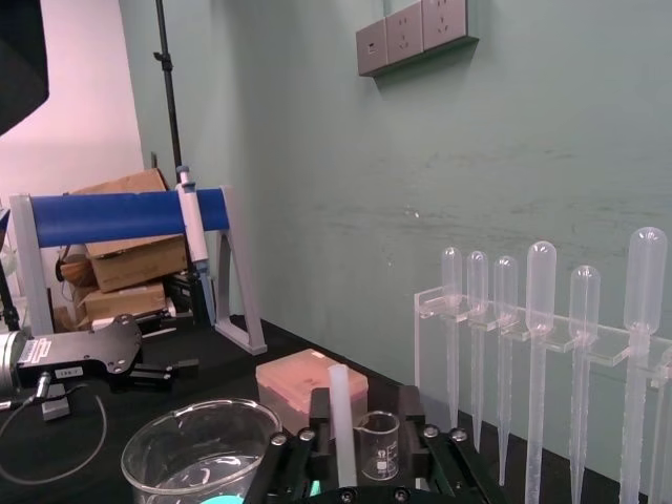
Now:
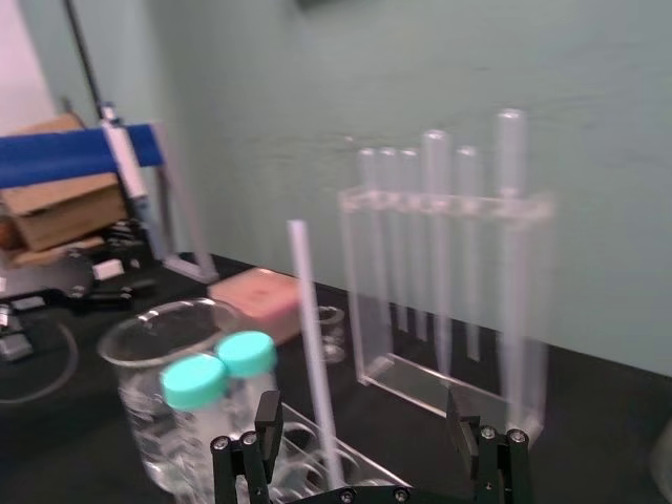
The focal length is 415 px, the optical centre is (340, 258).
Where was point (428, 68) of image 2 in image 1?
[508, 152]
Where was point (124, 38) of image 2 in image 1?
[212, 106]
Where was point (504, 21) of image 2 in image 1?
[598, 109]
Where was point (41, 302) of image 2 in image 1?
[81, 373]
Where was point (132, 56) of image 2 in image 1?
[216, 122]
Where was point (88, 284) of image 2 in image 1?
[131, 358]
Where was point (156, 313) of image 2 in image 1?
[191, 409]
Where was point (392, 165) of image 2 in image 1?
[480, 271]
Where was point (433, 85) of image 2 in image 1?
[512, 169]
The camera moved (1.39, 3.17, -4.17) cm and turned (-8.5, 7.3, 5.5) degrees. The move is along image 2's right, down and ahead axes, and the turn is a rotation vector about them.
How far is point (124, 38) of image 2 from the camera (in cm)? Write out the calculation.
In image 1: (212, 106)
Lens distortion: small
Corrected for the turn = (212, 106) rotated by (8.5, -7.3, -5.5) degrees = (121, 39)
Parallax in x = 121 - 124 = -3 px, too small to triangulate
Depth ~ 138.2 cm
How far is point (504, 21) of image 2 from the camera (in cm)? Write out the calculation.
In image 1: (598, 109)
Lens distortion: small
Corrected for the turn = (598, 109) rotated by (8.5, -7.3, -5.5) degrees = (527, 26)
Parallax in x = 527 - 504 = 23 px
Pixels from centre = 527 - 340 = 187 px
Depth = (focal length * move right - pixels from centre * move ahead) / parallax = (415 * 1.39 - 187 * (-4.17)) / 23 = (576.85 - (-779.79)) / 23 = 1356.64 / 23 = 59.0 cm
